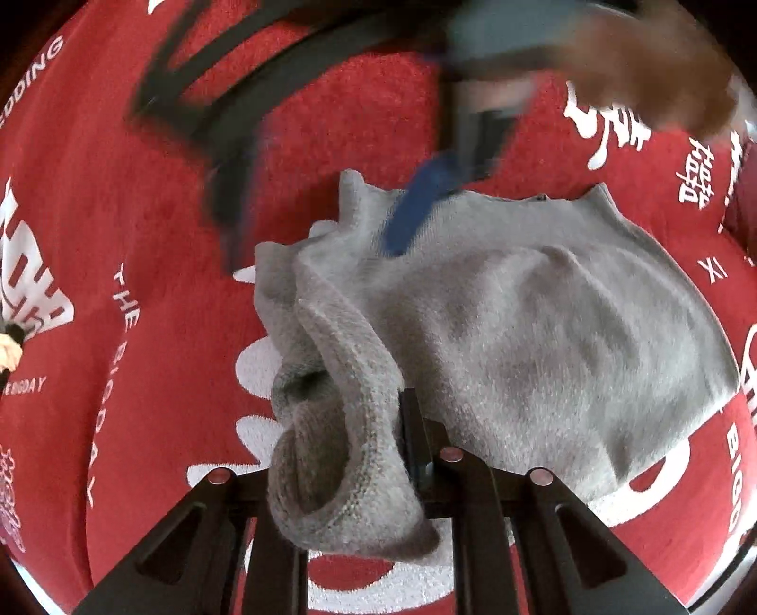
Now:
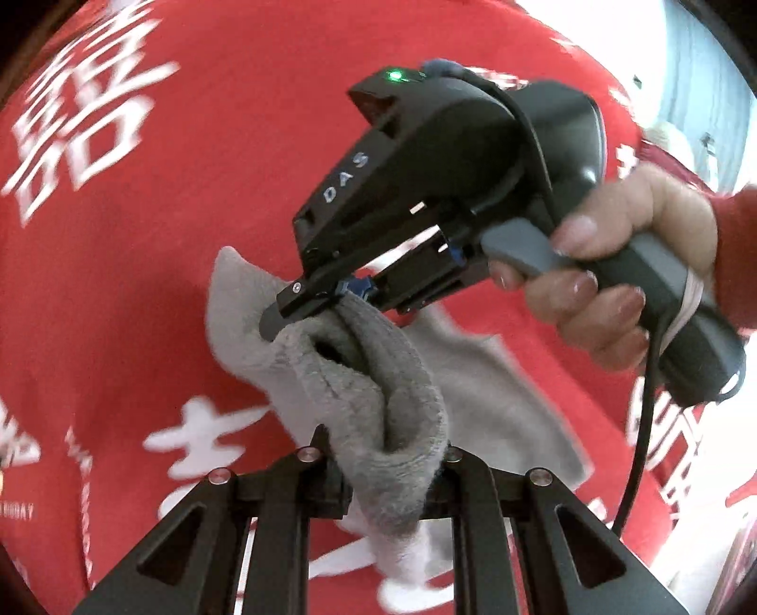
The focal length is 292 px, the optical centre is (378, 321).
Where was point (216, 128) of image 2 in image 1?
out of view
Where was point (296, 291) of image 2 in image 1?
moved
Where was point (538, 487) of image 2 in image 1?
on the gripper
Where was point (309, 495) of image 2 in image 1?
on the gripper
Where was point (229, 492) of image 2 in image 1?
on the gripper
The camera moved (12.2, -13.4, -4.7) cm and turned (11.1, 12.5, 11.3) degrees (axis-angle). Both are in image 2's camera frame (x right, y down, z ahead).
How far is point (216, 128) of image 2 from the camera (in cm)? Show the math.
Same point in image 1: out of view, so can't triangulate
Depth ≈ 24.0 cm
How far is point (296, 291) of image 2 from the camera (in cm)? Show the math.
Same point in image 1: it moved, so can't triangulate
Depth ≈ 12.1 cm
